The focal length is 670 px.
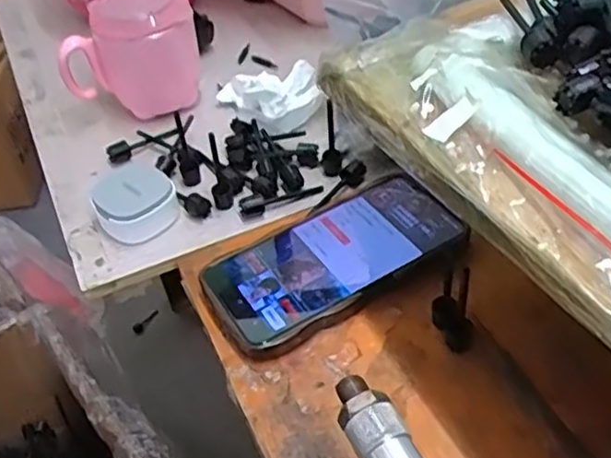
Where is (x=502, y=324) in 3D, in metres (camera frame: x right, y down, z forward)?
(0.115, 0.056, 0.394)

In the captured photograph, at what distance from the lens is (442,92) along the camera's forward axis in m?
0.32

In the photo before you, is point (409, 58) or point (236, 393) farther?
point (236, 393)

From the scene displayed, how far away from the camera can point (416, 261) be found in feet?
1.39

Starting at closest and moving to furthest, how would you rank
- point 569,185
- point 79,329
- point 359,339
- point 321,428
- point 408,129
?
1. point 569,185
2. point 408,129
3. point 321,428
4. point 359,339
5. point 79,329

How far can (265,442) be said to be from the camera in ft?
1.17

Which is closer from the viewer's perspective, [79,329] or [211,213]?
[211,213]

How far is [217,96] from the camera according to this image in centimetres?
57.1

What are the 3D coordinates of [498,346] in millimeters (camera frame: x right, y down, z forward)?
(110, 67, 387)

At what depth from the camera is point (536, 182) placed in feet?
0.90

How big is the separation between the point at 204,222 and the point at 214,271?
0.06 m

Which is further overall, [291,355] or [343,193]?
[343,193]

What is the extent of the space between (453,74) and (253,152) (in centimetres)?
22.7

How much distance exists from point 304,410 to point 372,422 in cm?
9.6

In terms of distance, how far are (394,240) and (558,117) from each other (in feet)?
0.51

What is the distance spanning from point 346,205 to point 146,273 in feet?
0.47

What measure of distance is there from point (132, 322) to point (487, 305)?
99.2 centimetres

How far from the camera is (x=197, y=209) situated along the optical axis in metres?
0.48

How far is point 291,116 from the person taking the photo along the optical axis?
0.52m

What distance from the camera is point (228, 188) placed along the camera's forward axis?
486 millimetres

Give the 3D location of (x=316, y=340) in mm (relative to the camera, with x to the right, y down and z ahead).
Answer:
(6, 66, 397)

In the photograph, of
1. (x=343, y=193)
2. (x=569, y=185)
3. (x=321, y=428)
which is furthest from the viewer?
(x=343, y=193)

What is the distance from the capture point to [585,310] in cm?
24.3
